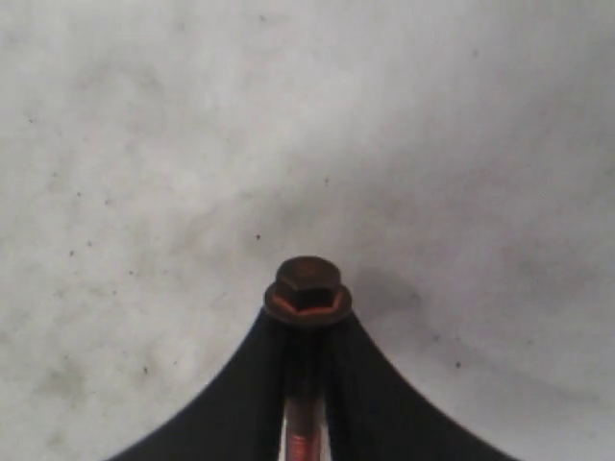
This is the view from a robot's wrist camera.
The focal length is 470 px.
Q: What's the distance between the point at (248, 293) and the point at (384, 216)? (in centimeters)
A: Roughly 4.7 centimeters.
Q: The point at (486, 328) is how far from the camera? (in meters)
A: Somewhere near 0.118 meters.
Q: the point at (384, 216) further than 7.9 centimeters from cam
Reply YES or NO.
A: YES
